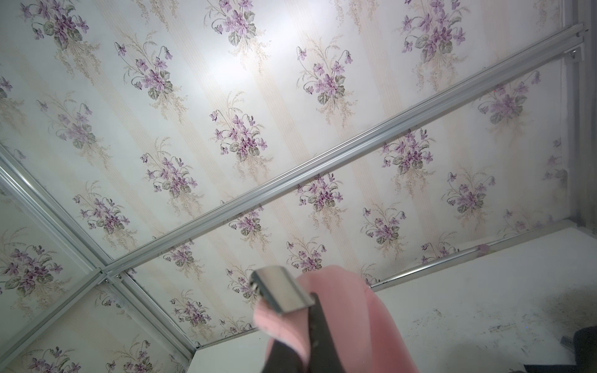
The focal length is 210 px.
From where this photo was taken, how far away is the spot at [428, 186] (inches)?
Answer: Estimated at 20.9 inches.
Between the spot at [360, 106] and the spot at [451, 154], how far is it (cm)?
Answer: I'd say 24.5 centimetres.
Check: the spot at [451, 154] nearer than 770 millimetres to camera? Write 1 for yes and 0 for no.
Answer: 1
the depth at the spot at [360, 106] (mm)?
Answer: That's 470 millimetres.
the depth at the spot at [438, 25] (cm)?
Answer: It's roughly 40.8 centimetres from the lens.
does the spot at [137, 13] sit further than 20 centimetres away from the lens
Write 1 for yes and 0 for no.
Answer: 1
